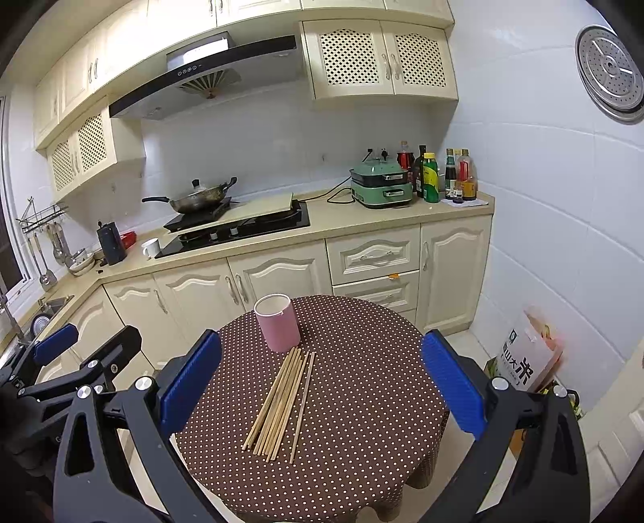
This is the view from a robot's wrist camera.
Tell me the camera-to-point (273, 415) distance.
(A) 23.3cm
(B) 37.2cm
B
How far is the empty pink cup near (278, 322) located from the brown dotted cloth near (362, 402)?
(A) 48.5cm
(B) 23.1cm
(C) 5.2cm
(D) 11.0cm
B
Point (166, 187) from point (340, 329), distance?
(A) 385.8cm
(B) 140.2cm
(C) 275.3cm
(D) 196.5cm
B
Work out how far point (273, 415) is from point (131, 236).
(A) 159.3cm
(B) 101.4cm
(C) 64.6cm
A
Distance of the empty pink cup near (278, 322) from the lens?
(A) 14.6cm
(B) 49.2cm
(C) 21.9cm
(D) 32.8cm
B
